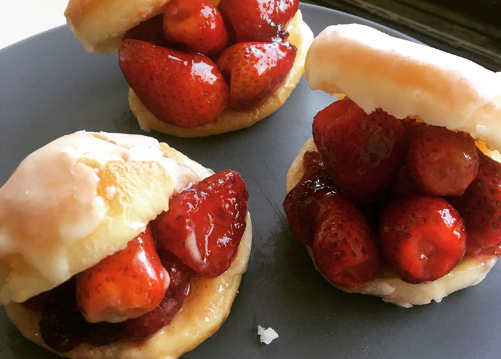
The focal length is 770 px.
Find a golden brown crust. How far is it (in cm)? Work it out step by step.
Position in the image: (175, 333)
Endpoints: (28, 339), (235, 294)
Size in the image = √((235 − 28)² + (339 − 294)²) = 212 px
Actual size ≈ 7.3 cm
Distance = focal length × actual size ÷ size in the image = 770 × 7.3 ÷ 212 = 26.5 cm
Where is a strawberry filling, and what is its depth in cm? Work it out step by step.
Position in the image: (149, 270)
Endpoints: (47, 344), (246, 196)
Size in the image = √((246 − 47)² + (344 − 196)²) = 248 px
Actual size ≈ 8.2 cm
Distance = focal length × actual size ÷ size in the image = 770 × 8.2 ÷ 248 = 25.5 cm
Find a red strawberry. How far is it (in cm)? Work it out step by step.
Position in the image: (173, 83)
Endpoints: (118, 52), (222, 109)
Size in the image = √((222 − 118)² + (109 − 52)²) = 119 px
Actual size ≈ 4.9 cm
Distance = focal length × actual size ÷ size in the image = 770 × 4.9 ÷ 119 = 31.7 cm
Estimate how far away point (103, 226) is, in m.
0.238
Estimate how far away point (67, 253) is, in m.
0.237
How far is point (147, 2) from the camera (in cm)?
30.6
